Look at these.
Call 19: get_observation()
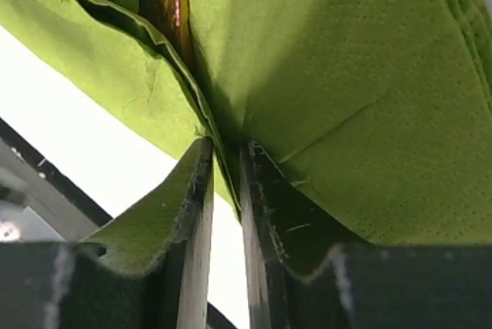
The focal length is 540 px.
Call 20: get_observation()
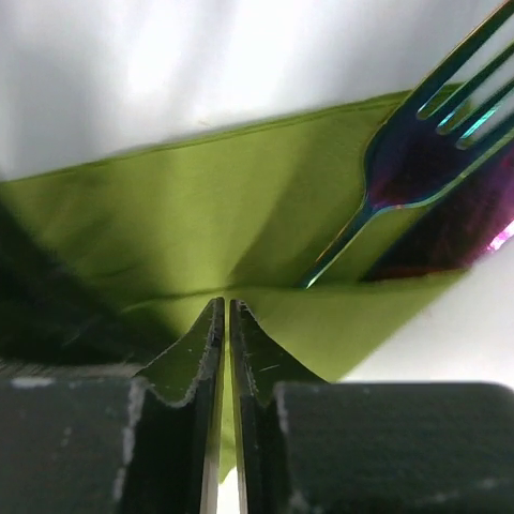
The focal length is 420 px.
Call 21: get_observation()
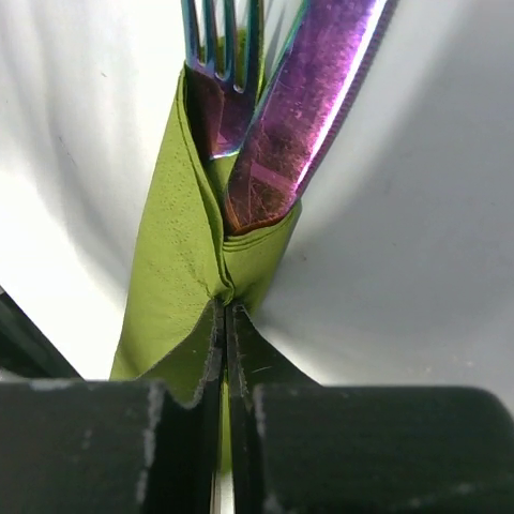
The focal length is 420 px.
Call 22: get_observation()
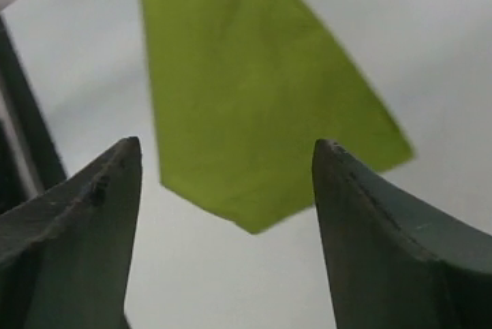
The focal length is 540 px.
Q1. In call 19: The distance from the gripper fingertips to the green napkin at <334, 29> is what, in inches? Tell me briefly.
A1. The distance separating the green napkin at <334, 29> from the fingertips is 2.5 inches.

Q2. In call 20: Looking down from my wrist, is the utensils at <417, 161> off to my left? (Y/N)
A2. N

